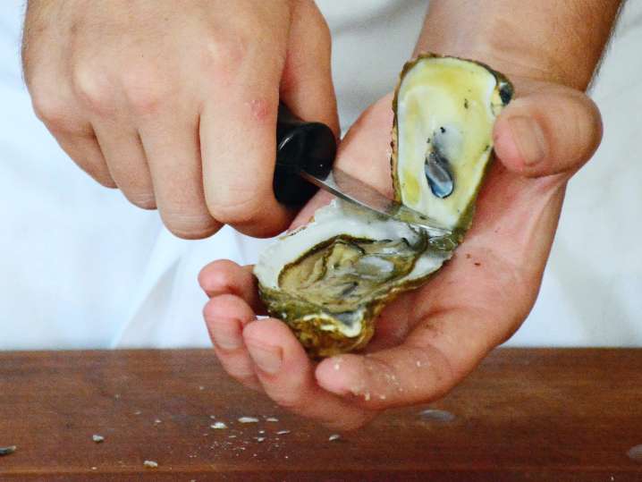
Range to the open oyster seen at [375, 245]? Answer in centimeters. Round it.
48
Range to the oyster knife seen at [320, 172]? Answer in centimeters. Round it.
47
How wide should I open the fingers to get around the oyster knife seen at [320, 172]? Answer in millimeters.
26
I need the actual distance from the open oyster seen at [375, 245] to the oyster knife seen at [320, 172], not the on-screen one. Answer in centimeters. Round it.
3
